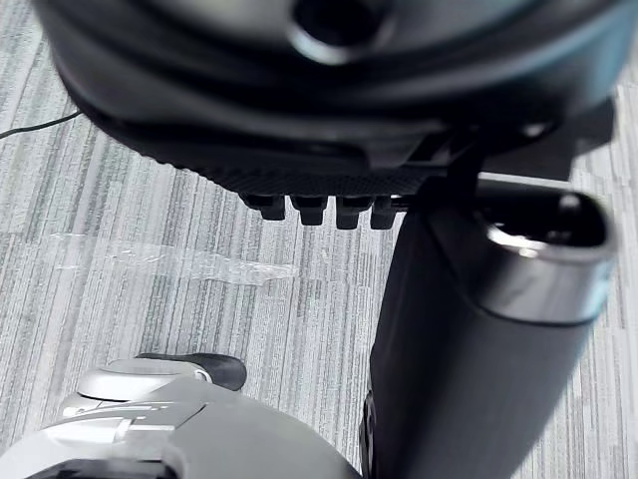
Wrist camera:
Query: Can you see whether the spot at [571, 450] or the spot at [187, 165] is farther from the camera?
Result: The spot at [571, 450].
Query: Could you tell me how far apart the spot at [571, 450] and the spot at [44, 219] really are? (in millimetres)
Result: 1258 millimetres.
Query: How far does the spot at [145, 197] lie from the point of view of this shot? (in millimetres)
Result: 538 millimetres.
